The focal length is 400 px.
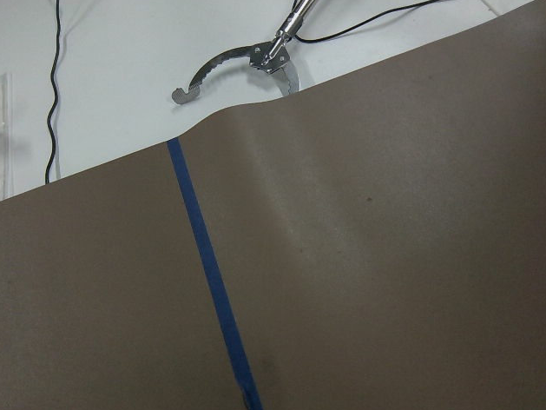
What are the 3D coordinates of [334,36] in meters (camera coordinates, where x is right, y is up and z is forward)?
(0.079, 0.216, 0.518)

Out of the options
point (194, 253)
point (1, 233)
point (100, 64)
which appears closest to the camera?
point (194, 253)

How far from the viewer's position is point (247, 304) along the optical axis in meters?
0.263

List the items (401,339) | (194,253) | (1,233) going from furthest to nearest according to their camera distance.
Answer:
(1,233), (194,253), (401,339)

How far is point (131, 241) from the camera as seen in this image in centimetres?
29.6

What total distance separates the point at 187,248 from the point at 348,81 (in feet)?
0.626

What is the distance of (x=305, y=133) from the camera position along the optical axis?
0.321m

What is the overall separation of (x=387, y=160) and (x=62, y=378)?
0.876 ft

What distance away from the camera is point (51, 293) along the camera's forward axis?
286 mm

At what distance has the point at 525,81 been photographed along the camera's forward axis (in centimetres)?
31.7

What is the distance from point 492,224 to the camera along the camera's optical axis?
26.7 cm

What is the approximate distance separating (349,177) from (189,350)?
0.162 meters

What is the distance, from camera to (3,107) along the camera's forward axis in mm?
529

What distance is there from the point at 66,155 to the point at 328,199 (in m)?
0.345

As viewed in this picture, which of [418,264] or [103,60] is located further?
[103,60]

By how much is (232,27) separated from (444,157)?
1.218 ft

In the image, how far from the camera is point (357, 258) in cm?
26.8

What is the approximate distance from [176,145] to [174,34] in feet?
0.968

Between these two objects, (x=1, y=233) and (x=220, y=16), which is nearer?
(x=1, y=233)

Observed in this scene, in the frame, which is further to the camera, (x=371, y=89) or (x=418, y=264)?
(x=371, y=89)

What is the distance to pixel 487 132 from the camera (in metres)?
0.300

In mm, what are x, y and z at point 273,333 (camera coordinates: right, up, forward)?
(1, -80, 252)

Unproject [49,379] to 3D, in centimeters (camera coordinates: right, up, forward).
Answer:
(-14.4, -11.2, 25.8)
